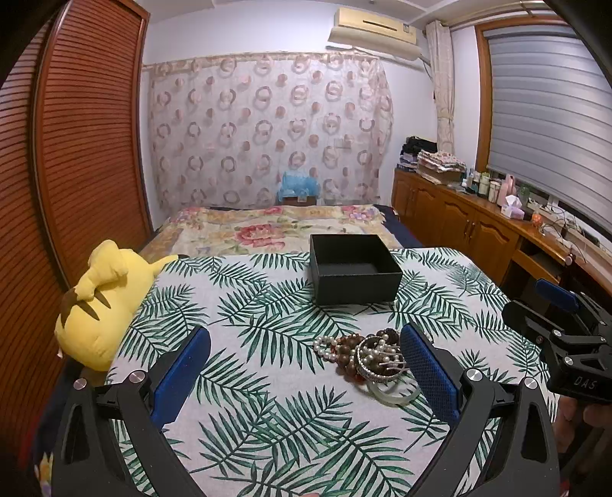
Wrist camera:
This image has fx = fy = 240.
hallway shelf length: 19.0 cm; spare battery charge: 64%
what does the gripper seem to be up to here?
probably putting jewelry into a box

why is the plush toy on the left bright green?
it's actually yellow

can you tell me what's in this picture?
a bedroom seen past dark gripper arms with blue pads, with an open black box and a pile of beaded jewelry on a leaf-print cloth, a yellow plush toy to the left, and wooden cabinets along the right.

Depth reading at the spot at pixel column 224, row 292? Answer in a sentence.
From the lens, the spot at pixel column 224, row 292 is about 14.4 inches away.

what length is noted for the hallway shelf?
19.0 cm

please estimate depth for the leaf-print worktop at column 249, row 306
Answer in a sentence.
The image puts the leaf-print worktop at column 249, row 306 at a depth of 13.4 inches.

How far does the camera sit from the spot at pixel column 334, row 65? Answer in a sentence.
As far as I can tell, the spot at pixel column 334, row 65 is 62.1 inches from the camera.

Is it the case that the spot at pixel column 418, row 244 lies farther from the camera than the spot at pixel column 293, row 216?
No.

